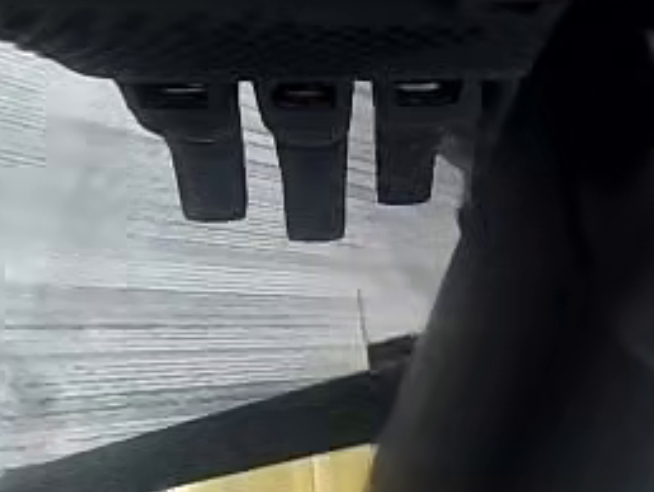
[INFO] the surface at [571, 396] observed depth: 6 cm
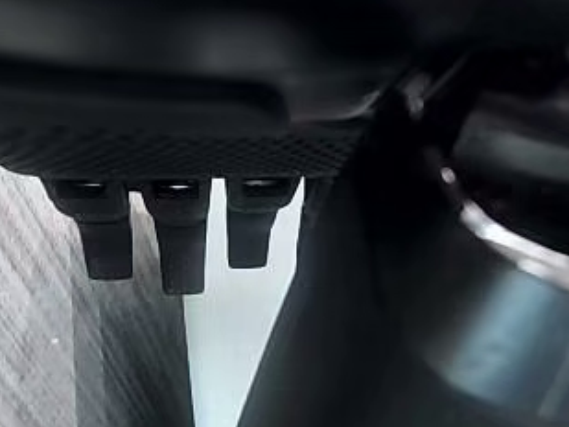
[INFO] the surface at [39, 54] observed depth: 6 cm
